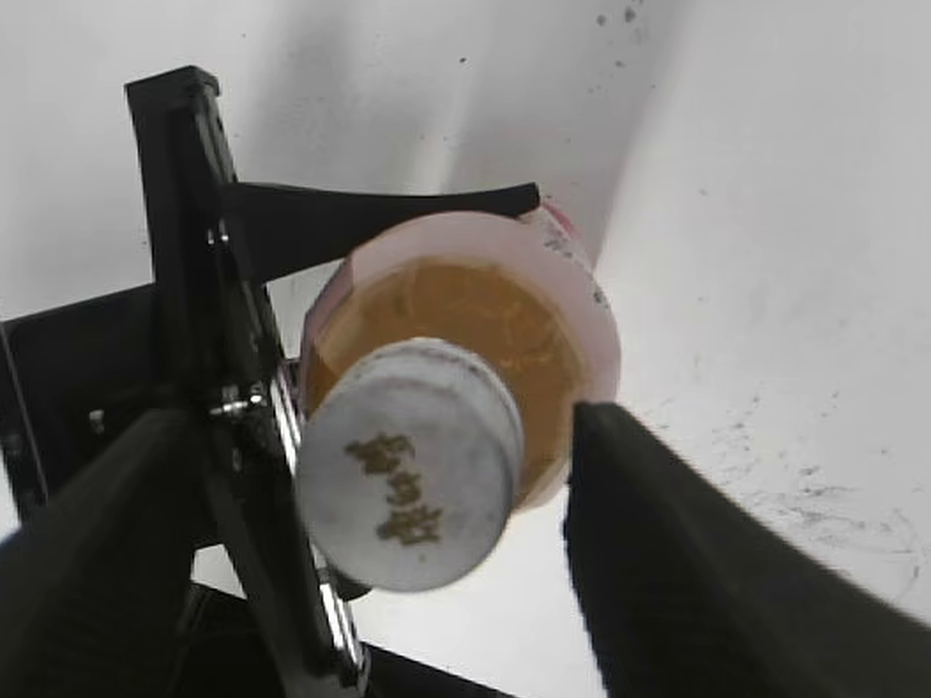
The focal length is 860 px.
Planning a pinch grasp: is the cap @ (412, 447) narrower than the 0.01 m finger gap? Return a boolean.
false
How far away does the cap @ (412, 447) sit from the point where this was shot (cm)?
10.5 cm
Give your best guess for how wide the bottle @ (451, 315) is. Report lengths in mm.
54 mm
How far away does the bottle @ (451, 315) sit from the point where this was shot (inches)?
5.6 in
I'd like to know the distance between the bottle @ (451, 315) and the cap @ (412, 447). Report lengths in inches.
1.6 in
